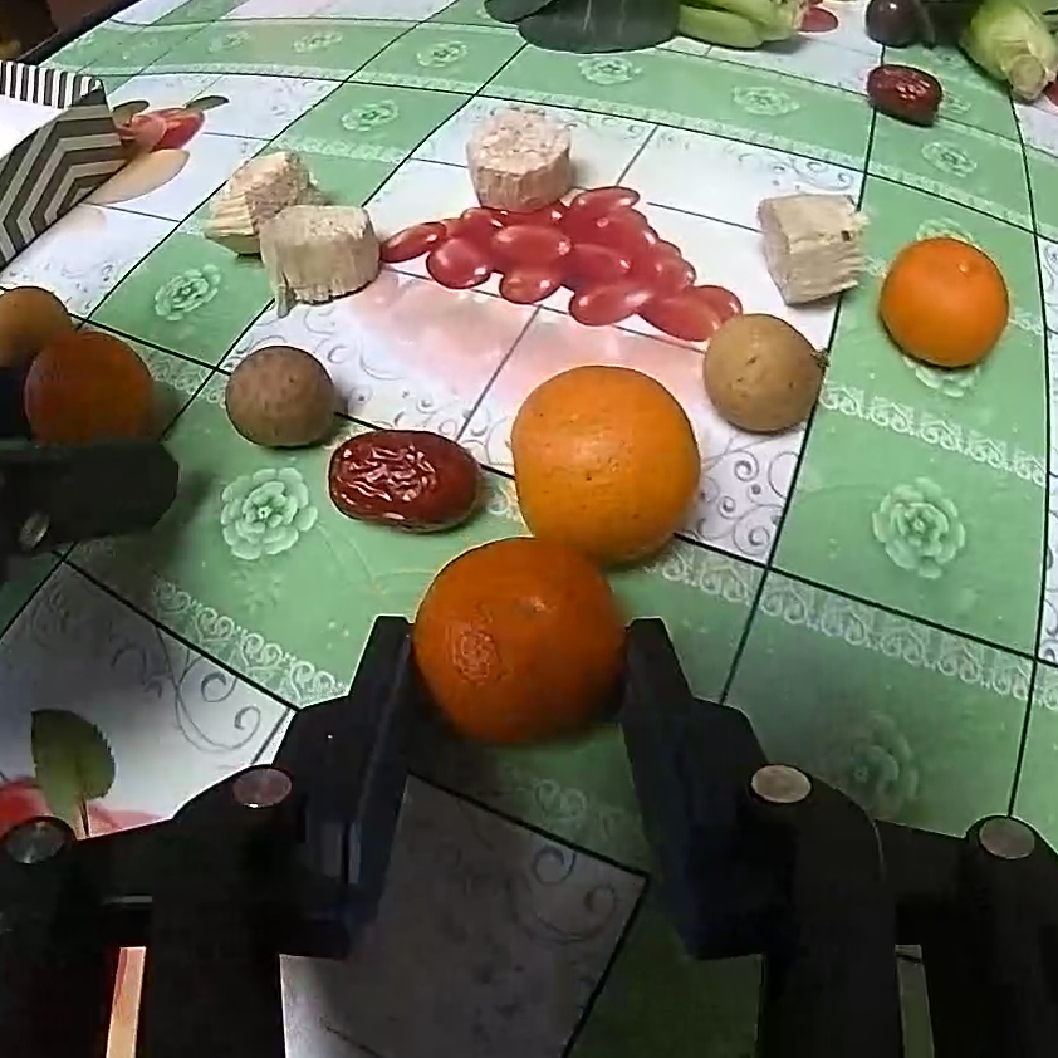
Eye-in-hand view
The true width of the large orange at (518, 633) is three centimetres.
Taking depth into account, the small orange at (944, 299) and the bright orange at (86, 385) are nineteen centimetres apart.
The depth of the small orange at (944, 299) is fifteen centimetres.
